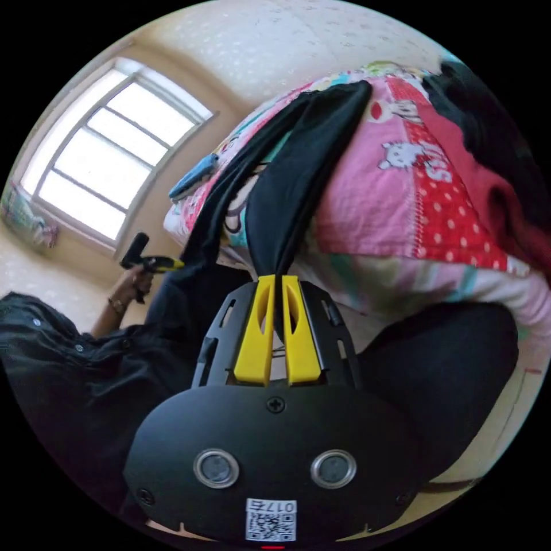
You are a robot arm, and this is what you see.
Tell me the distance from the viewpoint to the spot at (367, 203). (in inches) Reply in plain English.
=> The depth is 5.2 inches.
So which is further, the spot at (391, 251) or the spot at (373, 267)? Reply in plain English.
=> The spot at (373, 267).
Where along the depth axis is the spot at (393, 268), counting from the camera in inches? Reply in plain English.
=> Somewhere near 5.2 inches.
